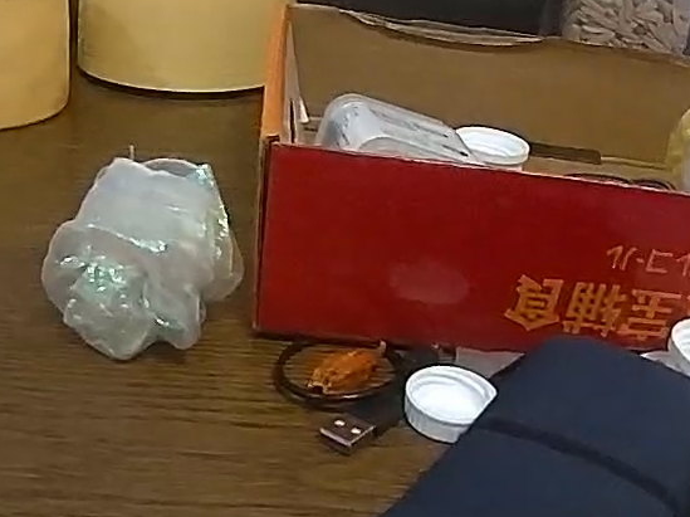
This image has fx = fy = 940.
### Suppose you stand behind the camera facing the same way. Which shoulder, left or right, is the navy blue soft case @ (x=603, y=439) closer to?
Right

### Swinging the camera right or left: which one points it more away from the crinkled plastic bag @ (x=150, y=252)?
Right

